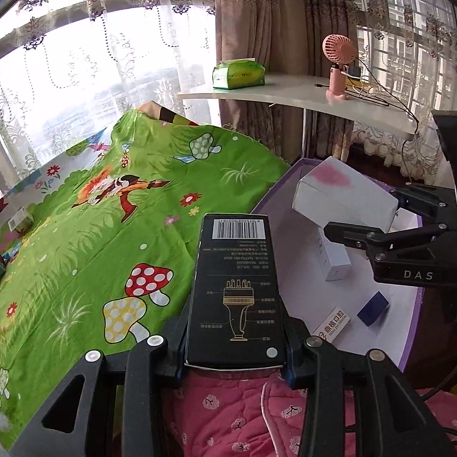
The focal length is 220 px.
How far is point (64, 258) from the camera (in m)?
0.28
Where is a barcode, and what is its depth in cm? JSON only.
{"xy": [226, 229], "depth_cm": 11.5}
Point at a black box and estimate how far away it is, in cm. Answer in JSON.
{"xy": [236, 330], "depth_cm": 7.9}
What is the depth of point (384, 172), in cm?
127.2
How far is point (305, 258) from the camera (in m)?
0.36
